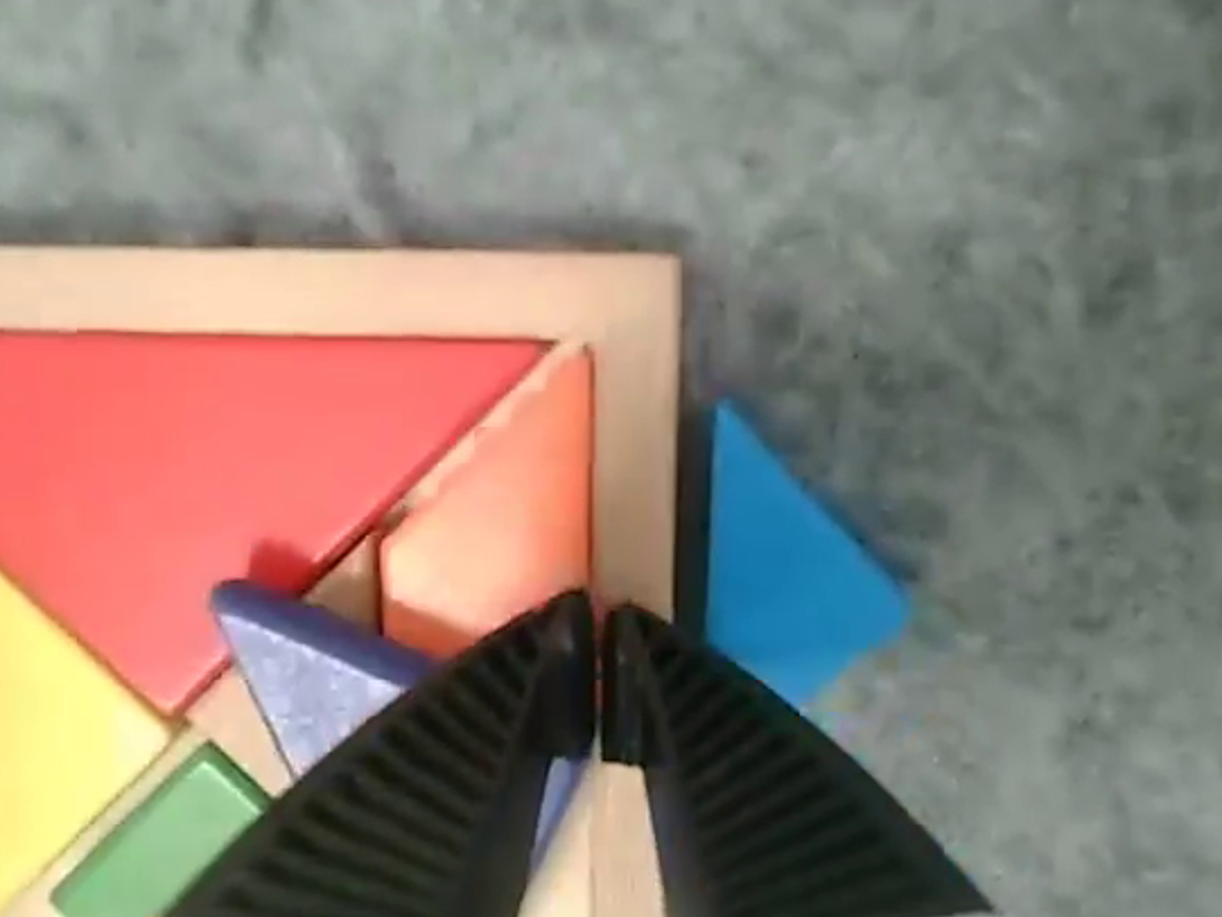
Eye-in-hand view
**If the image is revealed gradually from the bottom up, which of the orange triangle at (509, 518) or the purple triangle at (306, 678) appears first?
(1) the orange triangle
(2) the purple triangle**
(2) the purple triangle

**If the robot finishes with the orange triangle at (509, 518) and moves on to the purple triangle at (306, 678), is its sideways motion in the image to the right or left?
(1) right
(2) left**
(2) left

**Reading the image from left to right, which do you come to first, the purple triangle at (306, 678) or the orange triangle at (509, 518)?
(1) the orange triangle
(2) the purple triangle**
(2) the purple triangle

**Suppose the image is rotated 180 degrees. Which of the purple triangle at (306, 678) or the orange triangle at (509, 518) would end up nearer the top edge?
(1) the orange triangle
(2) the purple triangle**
(2) the purple triangle

